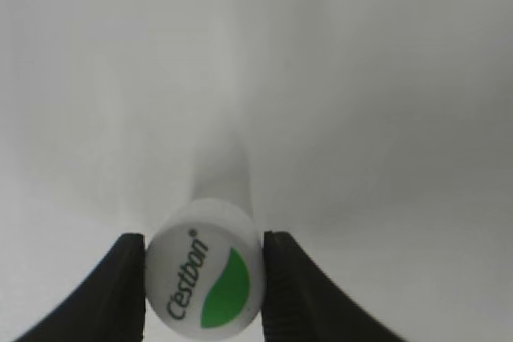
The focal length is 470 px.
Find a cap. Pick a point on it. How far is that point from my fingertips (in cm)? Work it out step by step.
Where the fingertips would meet: at (205, 267), depth ~ 12.1 cm
Cap: at (205, 279), depth ~ 10.9 cm
Ahead = object depth - fingertip depth = 10.9 - 12.1 = -1.2 cm
Right of the fingertips ~ 0.0 cm
Down from the fingertips ~ 0.0 cm
Straight-line distance = sqrt(ahead**2 + right**2 + down**2) = sqrt((-1.2)**2 + 0.0**2 + 0.0**2) = 1.2 cm
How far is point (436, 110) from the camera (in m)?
0.122
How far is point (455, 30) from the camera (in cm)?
11.8
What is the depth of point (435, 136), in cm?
12.3
